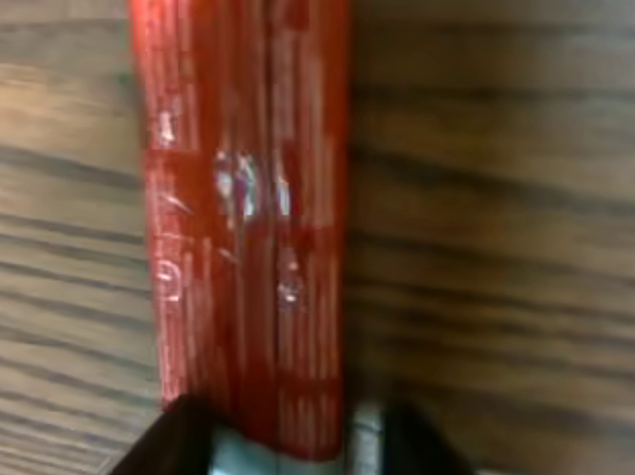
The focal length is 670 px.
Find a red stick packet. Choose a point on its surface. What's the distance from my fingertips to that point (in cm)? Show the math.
Where the fingertips would meet: pixel (302, 431), depth ≈ 9.5 cm
Red stick packet: pixel (238, 130), depth ≈ 8.2 cm
Forward = object depth - fingertip depth = 8.2 - 9.5 = -1.3 cm
Right of the fingertips ≈ -0.8 cm
Down from the fingertips ≈ -4.2 cm
Straight-line distance = sqrt(forward^2 + right^2 + down^2) = sqrt((-1.3)^2 + (-0.8)^2 + (-4.2)^2) = 4.5 cm
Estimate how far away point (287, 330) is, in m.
0.087
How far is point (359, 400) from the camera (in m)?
0.097
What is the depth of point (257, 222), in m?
0.084
